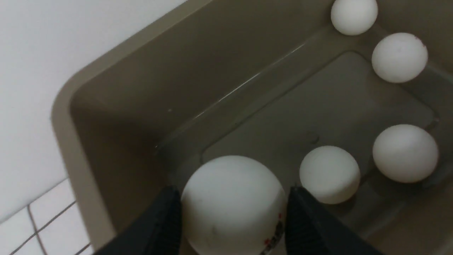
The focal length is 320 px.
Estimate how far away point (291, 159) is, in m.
0.287
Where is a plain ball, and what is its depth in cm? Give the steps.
Location: (405, 147)
Edges: (398, 181), (412, 125)
Span in the image = √((412 − 398)² + (181 − 125)²) = 58 px
True span ≈ 4.5 cm
Depth = focal length × true span / span in the image = 320 × 4.5 / 58 = 24.8 cm
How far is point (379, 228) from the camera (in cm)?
24.4
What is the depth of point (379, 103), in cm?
29.7
